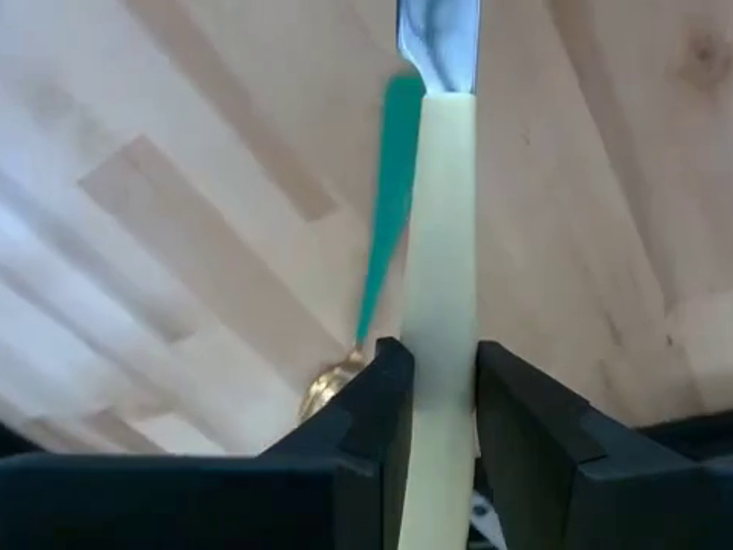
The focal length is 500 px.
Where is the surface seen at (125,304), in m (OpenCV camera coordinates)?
(-0.120, 0.015, 0.255)

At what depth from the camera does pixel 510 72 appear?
149mm

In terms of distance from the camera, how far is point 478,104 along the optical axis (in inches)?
6.20

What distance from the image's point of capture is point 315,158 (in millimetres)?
182

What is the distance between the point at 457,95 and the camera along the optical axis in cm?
10.7

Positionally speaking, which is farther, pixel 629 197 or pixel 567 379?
pixel 567 379

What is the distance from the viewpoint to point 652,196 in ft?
0.545

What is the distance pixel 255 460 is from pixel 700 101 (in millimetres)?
167

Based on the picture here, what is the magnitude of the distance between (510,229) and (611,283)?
4.9 cm

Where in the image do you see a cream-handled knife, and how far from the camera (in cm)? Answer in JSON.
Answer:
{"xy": [439, 262], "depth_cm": 11.0}

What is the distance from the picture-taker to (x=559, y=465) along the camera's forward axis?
59mm

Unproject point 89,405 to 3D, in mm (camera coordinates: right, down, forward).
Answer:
(-178, 85, 329)

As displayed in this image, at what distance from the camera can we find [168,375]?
290 millimetres

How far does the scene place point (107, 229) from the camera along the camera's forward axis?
0.732ft

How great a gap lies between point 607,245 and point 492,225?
0.044 m

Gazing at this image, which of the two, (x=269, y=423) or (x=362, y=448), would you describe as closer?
(x=362, y=448)

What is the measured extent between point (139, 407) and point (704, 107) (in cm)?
33.2

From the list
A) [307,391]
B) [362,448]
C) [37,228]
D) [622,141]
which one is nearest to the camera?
[362,448]
